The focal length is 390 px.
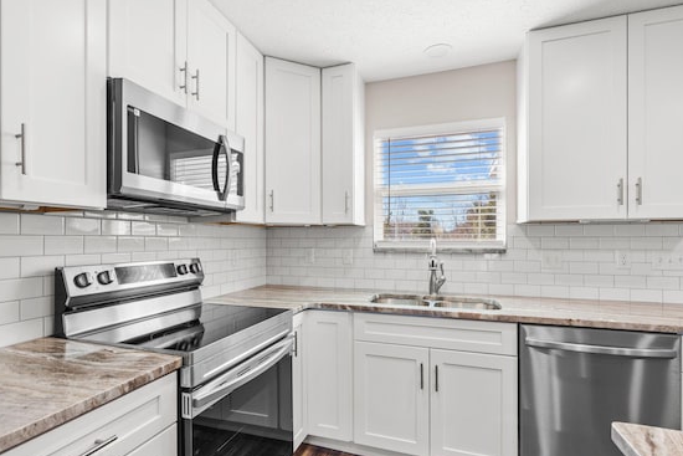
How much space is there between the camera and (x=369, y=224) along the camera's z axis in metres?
2.90

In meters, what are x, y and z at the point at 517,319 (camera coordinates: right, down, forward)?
(0.84, 0.45, 1.92)

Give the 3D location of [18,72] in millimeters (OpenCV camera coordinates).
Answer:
(-883, -422, 1046)

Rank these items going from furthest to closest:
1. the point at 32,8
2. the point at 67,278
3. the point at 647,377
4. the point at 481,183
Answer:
the point at 481,183 > the point at 647,377 > the point at 67,278 > the point at 32,8

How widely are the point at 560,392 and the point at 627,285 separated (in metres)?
0.93

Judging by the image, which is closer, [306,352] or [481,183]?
[306,352]

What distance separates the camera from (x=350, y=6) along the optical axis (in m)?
2.03

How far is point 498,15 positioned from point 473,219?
1.21 metres

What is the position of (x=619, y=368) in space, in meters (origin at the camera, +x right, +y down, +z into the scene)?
(1.23, 0.63, 1.79)

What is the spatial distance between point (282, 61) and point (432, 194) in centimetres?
135

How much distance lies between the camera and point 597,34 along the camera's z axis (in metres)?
2.18

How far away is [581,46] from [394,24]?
3.31ft

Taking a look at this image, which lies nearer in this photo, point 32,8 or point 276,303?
point 32,8

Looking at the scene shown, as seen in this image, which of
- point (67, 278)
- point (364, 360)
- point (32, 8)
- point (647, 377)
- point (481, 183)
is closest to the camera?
point (32, 8)

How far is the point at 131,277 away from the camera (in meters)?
1.68

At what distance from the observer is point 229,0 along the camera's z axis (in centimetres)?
197

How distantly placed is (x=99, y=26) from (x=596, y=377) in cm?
244

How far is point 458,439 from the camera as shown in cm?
203

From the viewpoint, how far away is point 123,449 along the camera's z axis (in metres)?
0.99

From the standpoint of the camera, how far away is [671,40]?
2091 millimetres

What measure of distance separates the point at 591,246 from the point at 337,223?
5.10 feet

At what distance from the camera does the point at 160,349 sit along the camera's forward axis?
4.07ft

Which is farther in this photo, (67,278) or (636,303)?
(636,303)
